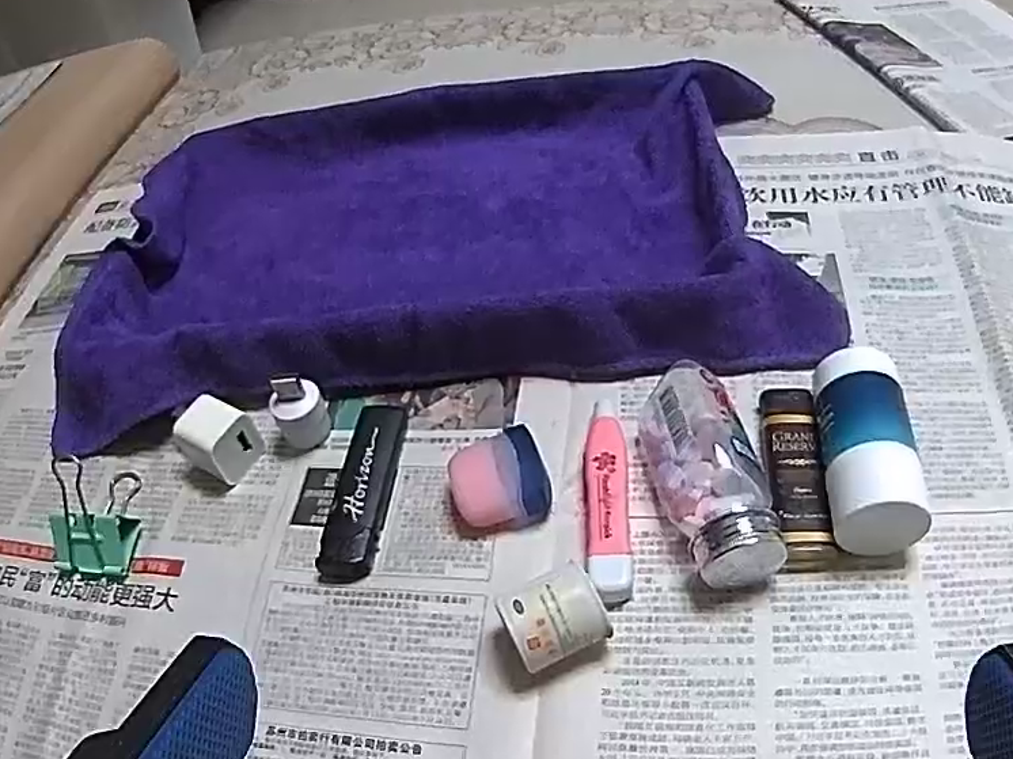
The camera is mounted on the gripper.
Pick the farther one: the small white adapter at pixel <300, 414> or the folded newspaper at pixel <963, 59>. the folded newspaper
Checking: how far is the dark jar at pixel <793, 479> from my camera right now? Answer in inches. about 12.2 inches
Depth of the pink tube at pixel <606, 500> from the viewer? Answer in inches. about 12.2 inches
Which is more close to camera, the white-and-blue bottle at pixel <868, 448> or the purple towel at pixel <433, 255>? the white-and-blue bottle
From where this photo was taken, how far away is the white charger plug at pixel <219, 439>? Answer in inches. about 12.7 inches
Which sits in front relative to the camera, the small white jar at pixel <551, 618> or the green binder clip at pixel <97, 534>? the small white jar
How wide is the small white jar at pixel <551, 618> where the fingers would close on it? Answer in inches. about 1.3 inches
